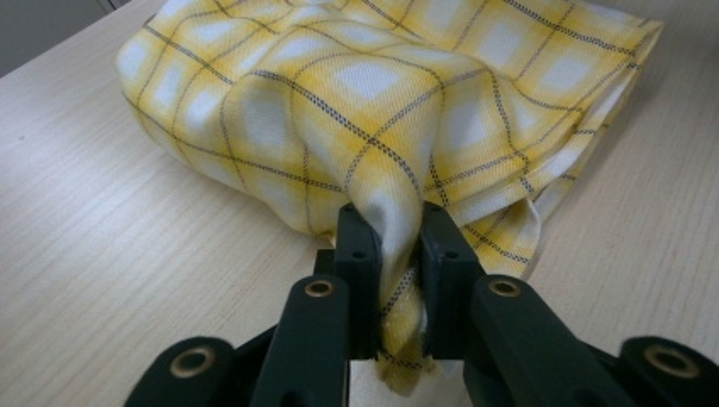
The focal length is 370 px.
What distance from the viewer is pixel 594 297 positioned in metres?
0.11

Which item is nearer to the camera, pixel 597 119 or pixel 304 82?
pixel 304 82

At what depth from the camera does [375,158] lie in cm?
8.3

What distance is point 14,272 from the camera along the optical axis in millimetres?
166

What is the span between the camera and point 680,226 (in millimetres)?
120

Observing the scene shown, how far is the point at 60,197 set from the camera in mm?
192

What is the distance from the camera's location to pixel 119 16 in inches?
12.97

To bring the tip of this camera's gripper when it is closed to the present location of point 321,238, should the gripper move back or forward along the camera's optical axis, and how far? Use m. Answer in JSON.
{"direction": "forward", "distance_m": 0.024}

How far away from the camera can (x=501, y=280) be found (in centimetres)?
7.1

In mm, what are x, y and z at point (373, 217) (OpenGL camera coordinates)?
(3, -3, -85)

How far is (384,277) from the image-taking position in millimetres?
83

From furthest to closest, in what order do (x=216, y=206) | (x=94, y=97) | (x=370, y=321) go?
(x=94, y=97)
(x=216, y=206)
(x=370, y=321)

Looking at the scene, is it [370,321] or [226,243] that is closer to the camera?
[370,321]

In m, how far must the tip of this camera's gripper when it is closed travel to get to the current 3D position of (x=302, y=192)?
0.03

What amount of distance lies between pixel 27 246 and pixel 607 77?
261mm

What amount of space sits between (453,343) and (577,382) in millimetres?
34

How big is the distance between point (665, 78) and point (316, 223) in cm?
16.4

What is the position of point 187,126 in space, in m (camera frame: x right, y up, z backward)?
(-0.058, 0.026, -0.124)

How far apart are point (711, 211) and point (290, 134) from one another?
0.14 meters

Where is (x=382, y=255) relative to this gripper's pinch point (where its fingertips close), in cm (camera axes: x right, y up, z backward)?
(-0.4, -0.4, 3.0)

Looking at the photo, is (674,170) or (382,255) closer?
(382,255)

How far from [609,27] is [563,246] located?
0.280ft

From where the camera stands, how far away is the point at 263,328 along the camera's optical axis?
12.4cm

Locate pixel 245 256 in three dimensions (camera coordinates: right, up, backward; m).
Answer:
(-0.045, -0.021, -0.146)

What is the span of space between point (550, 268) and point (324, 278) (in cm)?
8.4

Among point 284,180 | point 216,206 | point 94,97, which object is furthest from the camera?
point 94,97

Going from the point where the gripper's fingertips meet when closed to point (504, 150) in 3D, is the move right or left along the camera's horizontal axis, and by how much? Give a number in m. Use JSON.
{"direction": "right", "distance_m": 0.032}
